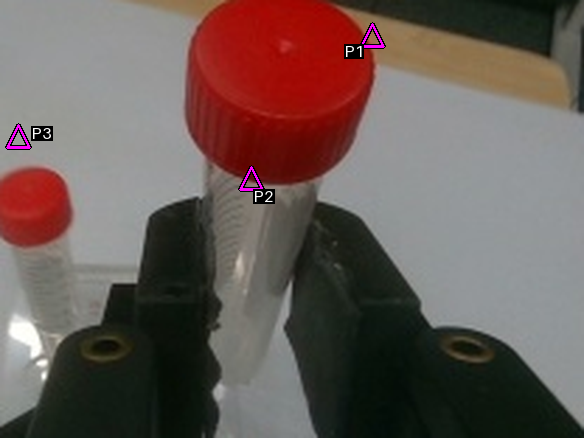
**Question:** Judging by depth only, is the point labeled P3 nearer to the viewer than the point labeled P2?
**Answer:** no

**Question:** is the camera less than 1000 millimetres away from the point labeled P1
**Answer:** yes

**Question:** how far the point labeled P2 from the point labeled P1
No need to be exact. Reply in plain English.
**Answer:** Roughly 460 millimetres.

